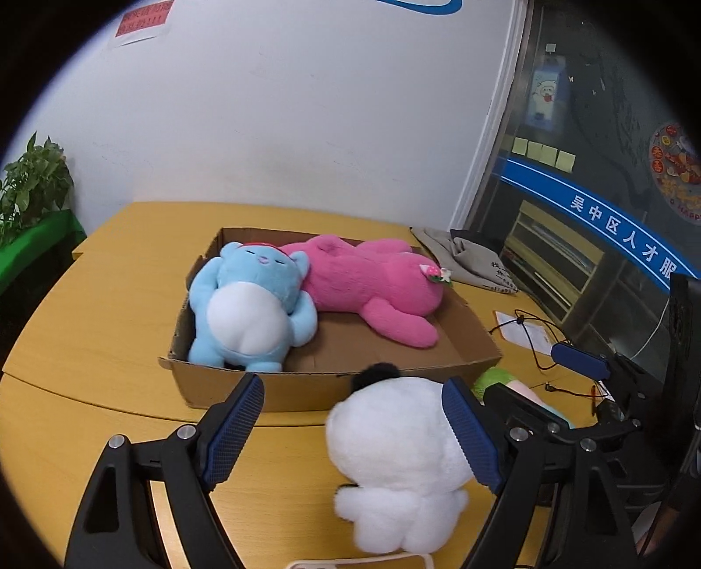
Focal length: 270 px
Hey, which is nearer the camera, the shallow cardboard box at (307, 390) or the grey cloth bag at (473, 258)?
shallow cardboard box
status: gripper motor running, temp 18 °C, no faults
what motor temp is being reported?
The motor temp is reported as 18 °C.
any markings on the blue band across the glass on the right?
Yes, it has white Chinese characters printed on it.
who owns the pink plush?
Can't tell who owns it from the photo.
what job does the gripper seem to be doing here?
Looks like it's picking up plush toys and putting them in a cardboard box.
